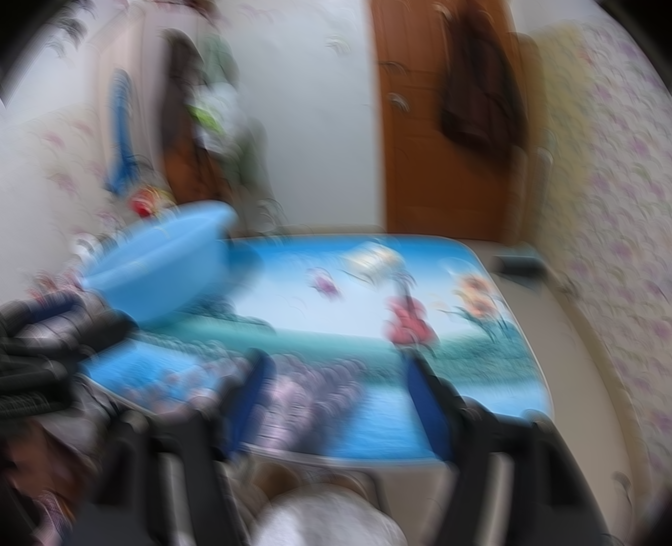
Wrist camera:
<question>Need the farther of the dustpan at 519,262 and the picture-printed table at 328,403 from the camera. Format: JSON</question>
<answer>{"value": "dustpan"}</answer>
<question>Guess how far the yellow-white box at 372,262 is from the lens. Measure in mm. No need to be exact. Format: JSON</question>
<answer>{"value_mm": 315}</answer>
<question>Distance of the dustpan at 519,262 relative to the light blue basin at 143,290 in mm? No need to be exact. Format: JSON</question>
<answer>{"value_mm": 1521}</answer>
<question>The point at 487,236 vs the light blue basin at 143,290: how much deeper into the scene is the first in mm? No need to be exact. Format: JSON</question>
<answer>{"value_mm": 1300}</answer>
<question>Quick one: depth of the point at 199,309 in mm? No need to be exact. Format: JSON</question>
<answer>{"value_mm": 295}</answer>
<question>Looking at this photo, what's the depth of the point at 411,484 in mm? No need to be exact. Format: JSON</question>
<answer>{"value_mm": 521}</answer>
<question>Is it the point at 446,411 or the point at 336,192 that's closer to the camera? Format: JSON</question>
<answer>{"value": "point at 446,411"}</answer>
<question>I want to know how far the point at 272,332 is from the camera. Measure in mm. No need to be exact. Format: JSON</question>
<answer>{"value_mm": 254}</answer>
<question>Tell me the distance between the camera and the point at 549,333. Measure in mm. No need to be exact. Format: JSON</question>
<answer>{"value_mm": 852}</answer>
